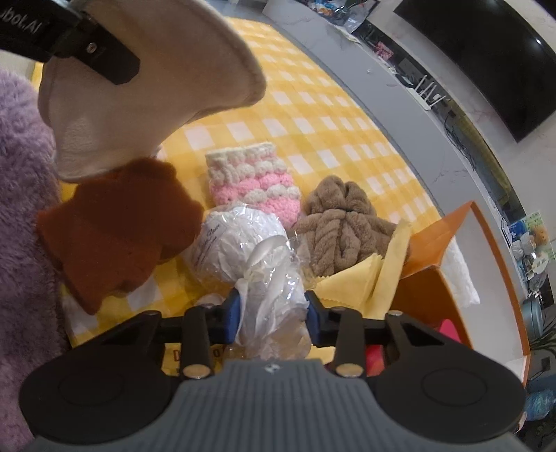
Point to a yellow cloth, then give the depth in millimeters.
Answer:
[361, 281], 198 millimeters

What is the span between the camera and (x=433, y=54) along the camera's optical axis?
1.212 m

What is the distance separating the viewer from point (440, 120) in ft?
4.432

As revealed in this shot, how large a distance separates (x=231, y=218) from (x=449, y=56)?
1.838 m

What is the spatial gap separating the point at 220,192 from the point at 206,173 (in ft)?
0.142

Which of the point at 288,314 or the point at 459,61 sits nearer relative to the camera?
the point at 288,314

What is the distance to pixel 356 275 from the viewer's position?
0.652 feet

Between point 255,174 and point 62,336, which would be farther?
point 255,174

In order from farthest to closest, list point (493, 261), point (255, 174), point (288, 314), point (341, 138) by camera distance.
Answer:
point (341, 138) > point (493, 261) > point (255, 174) > point (288, 314)

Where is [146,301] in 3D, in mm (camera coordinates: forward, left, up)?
(176, 97, -51)

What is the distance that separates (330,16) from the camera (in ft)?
4.817

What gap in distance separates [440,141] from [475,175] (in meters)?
0.330

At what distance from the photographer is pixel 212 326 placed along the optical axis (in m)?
0.089

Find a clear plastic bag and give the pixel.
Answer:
[267, 298]

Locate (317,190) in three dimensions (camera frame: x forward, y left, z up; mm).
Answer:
(271, -44, 47)

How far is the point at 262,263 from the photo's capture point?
0.437 feet

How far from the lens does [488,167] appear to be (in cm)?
125.8

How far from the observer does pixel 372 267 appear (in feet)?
0.655

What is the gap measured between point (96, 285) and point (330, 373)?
0.154m
